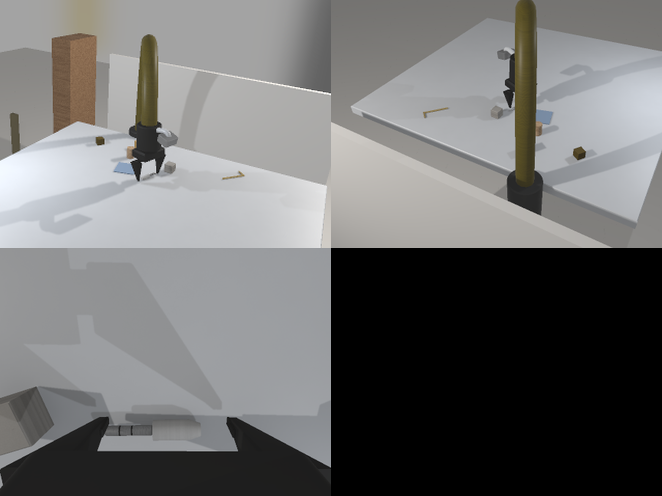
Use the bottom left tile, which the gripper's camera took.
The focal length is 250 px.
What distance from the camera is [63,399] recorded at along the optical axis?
0.157 m

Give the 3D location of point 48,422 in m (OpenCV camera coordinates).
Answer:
(-0.073, 0.032, 0.155)

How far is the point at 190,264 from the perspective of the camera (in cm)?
13.5

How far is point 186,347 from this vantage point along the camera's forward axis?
14.6cm

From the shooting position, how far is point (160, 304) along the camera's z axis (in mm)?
141

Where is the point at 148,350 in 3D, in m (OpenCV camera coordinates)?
(-0.010, -0.013, 0.147)

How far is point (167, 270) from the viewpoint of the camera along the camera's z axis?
13.6 centimetres

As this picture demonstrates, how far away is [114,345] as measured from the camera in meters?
0.147

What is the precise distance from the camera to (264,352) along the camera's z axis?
0.478 ft

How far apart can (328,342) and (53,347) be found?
16.3 centimetres

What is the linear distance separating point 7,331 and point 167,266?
10.2cm

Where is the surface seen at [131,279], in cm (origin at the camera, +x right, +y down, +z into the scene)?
(-1.9, -5.2, 13.8)

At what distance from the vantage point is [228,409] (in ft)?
0.509

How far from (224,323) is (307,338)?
0.163ft

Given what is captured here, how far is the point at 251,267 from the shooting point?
0.441ft
